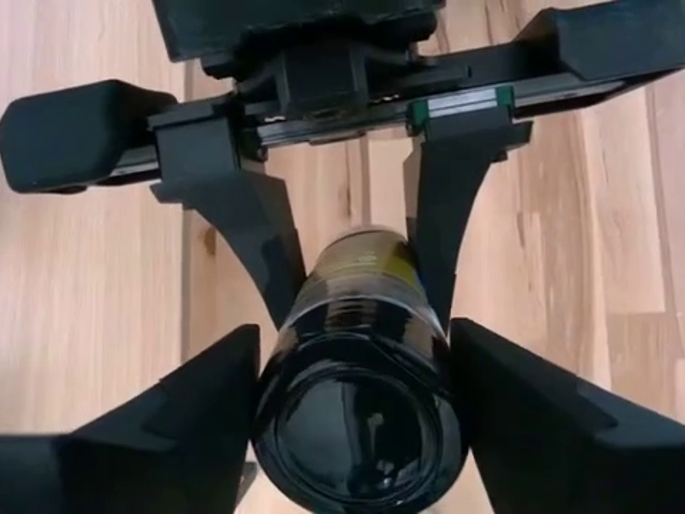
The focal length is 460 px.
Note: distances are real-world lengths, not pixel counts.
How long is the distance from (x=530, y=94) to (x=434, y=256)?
0.167 ft

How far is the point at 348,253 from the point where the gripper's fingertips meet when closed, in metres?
0.035

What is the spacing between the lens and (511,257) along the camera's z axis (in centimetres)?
37.4

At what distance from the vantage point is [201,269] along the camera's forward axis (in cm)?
38.7

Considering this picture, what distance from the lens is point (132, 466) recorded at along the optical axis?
0.143ft

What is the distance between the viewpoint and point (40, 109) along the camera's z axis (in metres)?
0.119

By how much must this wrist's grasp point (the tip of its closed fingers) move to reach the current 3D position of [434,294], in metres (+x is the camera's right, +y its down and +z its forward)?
(0.023, -0.009, 0.029)

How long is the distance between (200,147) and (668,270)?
0.378m

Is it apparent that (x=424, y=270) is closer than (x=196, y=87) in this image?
Yes

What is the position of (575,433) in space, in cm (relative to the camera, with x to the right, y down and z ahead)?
(3.1, 2.3, 6.2)

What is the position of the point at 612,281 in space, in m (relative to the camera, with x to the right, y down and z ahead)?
(0.209, 0.019, 0.368)

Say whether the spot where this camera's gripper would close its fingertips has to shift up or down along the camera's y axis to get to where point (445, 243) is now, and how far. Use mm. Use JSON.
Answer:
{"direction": "up", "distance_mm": 24}

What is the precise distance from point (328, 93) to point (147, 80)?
0.184m

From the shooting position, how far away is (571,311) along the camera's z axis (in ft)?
1.205

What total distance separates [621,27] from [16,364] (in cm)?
29.6

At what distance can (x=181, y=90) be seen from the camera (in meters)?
0.250

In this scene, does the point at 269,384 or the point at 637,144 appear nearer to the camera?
the point at 269,384

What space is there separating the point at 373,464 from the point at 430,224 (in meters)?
0.070

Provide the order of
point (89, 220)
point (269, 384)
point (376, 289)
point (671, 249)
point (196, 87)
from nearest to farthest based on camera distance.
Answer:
point (269, 384) → point (376, 289) → point (89, 220) → point (196, 87) → point (671, 249)

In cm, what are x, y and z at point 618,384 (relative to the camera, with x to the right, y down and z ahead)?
(20.9, 9.7, 36.0)

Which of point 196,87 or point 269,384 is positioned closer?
point 269,384

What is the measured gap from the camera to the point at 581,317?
366mm

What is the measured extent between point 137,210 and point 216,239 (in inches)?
5.72

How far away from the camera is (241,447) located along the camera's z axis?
0.082m

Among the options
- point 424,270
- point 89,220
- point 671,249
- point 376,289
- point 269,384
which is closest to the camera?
point 269,384

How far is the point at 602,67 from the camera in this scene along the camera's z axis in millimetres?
111

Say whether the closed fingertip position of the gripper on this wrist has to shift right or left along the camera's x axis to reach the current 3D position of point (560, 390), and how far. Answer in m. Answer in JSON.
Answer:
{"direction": "right", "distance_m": 0.029}
